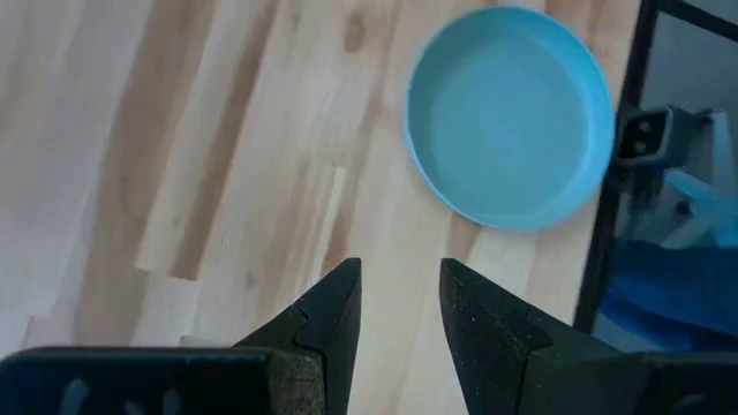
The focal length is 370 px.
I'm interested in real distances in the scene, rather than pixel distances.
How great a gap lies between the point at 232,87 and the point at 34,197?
15.9cm

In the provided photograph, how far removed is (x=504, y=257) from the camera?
1.054ft

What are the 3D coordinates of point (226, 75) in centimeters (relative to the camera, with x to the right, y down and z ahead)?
(-11.2, -10.5, 28.6)

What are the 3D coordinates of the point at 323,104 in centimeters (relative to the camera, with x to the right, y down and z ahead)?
(-3.9, -8.5, 29.8)

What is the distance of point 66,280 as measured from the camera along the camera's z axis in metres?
0.262

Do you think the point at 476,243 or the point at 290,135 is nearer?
the point at 290,135

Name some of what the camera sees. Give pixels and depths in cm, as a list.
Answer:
- teal plate [506, 115]: 32.4 cm
- tabletop [173, 173]: 27.7 cm

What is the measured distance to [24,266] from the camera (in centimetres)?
25.8

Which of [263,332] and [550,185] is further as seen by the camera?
[550,185]

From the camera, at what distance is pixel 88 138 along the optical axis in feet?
0.878

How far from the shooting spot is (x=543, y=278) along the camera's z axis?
12.88 inches

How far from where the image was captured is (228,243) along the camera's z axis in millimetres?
282

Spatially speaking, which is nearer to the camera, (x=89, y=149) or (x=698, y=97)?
(x=89, y=149)

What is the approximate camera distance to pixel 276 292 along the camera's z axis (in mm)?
287

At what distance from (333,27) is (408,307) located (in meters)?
0.236

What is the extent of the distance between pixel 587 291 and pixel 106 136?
1.354 feet

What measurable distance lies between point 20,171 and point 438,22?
0.337m

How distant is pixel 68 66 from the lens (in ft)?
0.876
